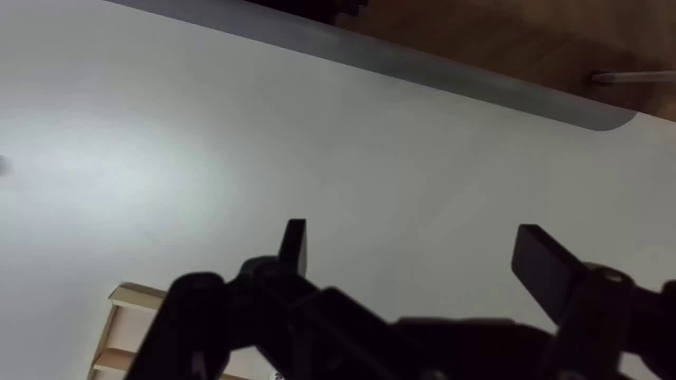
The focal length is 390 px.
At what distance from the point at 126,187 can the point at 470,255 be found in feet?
1.353

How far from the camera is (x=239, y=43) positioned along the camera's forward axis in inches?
15.27

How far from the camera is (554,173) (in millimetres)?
490

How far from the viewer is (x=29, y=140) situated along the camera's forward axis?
1.246 ft

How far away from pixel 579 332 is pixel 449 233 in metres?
0.412

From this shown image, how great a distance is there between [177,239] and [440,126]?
323 mm

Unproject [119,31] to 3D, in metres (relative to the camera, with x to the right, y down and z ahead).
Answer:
(-0.209, -0.153, 0.368)

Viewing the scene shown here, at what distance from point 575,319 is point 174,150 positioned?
39.6 centimetres

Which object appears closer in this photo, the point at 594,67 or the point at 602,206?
the point at 602,206

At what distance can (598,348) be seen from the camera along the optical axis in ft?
0.257

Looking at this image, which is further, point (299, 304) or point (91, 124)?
point (91, 124)

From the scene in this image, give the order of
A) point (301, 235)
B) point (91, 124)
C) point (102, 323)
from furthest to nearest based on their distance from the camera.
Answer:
point (102, 323)
point (91, 124)
point (301, 235)

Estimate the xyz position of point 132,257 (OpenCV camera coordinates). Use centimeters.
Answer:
(-22.8, 7.3, 42.7)

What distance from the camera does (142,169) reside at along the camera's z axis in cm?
40.5

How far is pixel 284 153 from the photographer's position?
425 mm

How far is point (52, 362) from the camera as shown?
0.444m

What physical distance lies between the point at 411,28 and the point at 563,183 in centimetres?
99.1

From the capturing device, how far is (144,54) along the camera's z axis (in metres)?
0.376

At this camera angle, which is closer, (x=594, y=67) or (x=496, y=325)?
(x=496, y=325)

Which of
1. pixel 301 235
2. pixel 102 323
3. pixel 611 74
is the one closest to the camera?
pixel 301 235

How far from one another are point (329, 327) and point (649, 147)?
1.934 ft

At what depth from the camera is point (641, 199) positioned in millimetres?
523

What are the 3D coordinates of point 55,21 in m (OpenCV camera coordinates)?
(-0.262, -0.157, 0.357)
